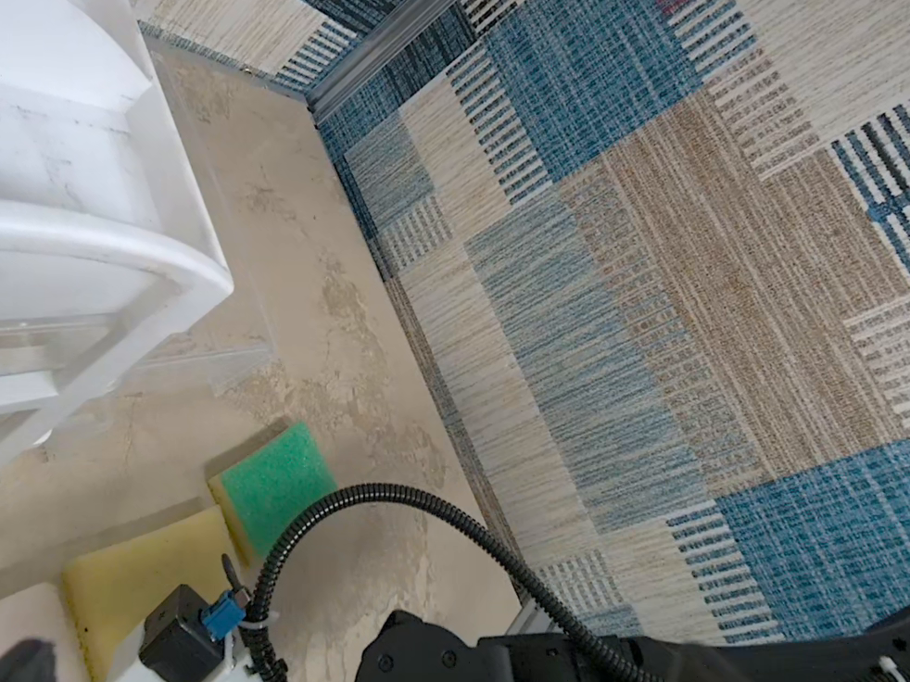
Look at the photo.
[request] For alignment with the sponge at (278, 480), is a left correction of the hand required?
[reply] yes
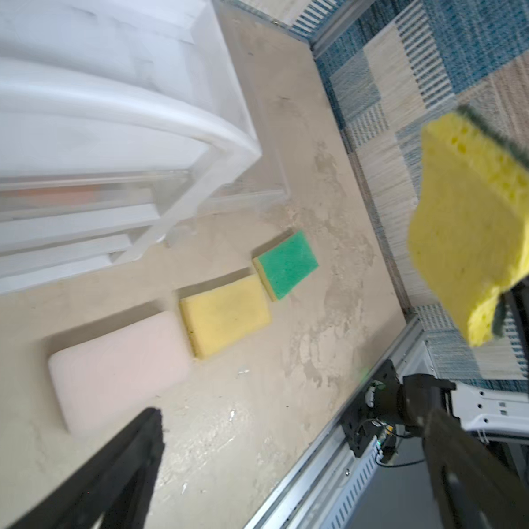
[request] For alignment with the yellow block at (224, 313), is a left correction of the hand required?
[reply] yes
